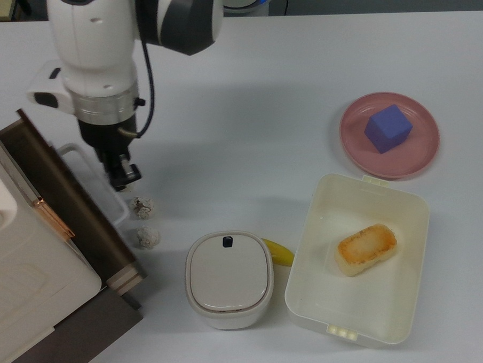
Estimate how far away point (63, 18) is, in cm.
47.3
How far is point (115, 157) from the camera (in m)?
0.65
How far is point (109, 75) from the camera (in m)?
0.54
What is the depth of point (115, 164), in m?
0.67
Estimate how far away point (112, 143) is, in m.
0.63
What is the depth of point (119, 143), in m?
0.63
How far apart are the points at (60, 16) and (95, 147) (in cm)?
19.8
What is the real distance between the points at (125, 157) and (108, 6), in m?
0.23
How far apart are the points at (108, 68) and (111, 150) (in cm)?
14.3
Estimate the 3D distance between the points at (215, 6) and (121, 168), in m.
0.29
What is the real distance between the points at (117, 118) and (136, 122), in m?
0.06
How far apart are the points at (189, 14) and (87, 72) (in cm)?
13.2
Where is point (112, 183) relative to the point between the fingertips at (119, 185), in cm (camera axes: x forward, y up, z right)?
-1.5, 0.2, -0.6
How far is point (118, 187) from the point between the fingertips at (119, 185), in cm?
2.0
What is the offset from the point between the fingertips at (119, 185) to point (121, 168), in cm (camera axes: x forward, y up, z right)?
-4.1, 2.4, 1.6
